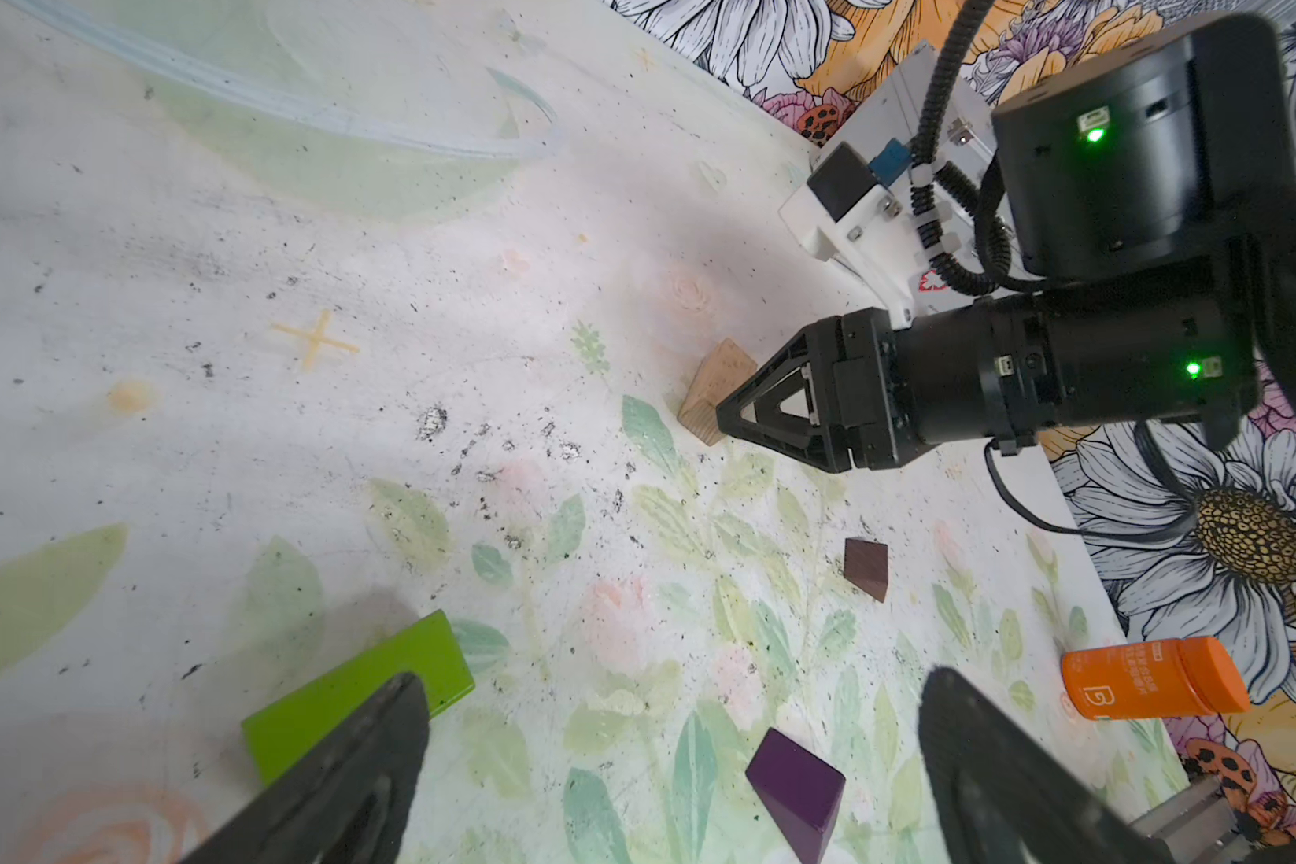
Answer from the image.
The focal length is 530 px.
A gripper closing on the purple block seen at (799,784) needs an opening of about 39 mm.
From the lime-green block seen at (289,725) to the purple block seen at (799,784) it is 220 mm.
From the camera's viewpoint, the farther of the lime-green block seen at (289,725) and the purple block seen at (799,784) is the purple block.
